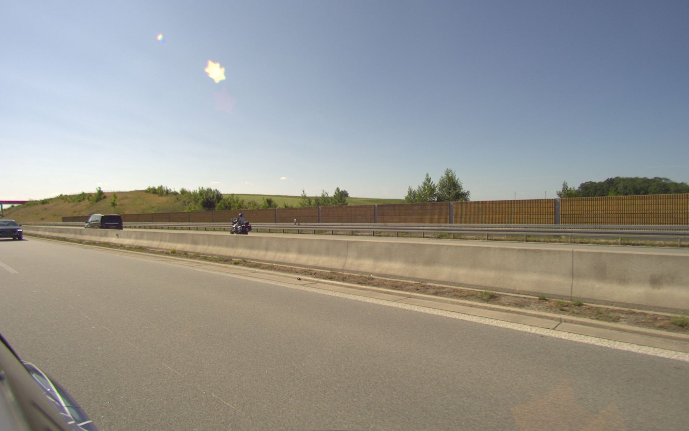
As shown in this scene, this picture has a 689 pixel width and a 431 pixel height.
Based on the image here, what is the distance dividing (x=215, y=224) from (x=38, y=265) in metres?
30.4

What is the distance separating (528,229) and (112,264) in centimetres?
1871

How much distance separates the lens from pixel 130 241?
1929 centimetres

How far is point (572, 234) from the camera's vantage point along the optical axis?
17.3 metres

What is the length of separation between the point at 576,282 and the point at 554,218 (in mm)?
15569

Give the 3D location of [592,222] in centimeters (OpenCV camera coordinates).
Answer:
(1288, 42, 1823)

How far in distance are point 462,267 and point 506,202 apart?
15652 mm

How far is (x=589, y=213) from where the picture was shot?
18.3 meters

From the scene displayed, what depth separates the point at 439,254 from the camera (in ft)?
24.8

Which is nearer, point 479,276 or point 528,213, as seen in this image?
point 479,276

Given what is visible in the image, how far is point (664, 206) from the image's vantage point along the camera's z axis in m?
16.4

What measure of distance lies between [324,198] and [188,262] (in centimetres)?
2657

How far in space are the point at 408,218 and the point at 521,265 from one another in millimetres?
18846

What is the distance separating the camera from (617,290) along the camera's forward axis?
5507 mm

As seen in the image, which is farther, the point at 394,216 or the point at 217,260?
the point at 394,216

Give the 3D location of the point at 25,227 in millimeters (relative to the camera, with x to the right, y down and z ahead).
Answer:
(-36397, 1528, 41587)

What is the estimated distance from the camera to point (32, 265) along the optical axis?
12032 millimetres

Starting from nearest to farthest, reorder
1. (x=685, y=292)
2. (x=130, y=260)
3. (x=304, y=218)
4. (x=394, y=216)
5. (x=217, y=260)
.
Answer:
(x=685, y=292)
(x=217, y=260)
(x=130, y=260)
(x=394, y=216)
(x=304, y=218)

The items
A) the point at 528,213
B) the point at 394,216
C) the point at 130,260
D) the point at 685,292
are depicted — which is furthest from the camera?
the point at 394,216

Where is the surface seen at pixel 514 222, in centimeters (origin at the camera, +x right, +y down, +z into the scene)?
(1013, 44, 2067)

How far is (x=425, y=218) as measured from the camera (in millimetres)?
24404

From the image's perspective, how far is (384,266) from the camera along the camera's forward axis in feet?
27.3

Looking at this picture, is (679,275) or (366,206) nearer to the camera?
(679,275)
